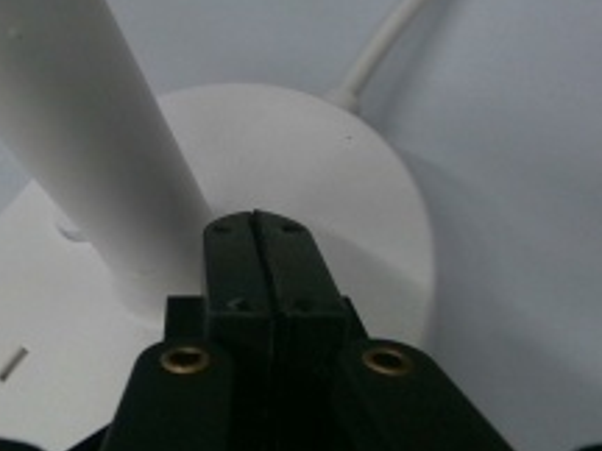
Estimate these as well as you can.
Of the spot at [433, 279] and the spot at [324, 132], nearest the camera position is the spot at [433, 279].
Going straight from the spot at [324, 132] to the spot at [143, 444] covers 10 cm.
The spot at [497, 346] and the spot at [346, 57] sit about 10 cm from each other.
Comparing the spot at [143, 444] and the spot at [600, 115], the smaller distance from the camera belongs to the spot at [143, 444].
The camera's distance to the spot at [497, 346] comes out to 14 cm.
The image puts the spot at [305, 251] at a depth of 9 cm.
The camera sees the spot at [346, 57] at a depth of 19 cm.
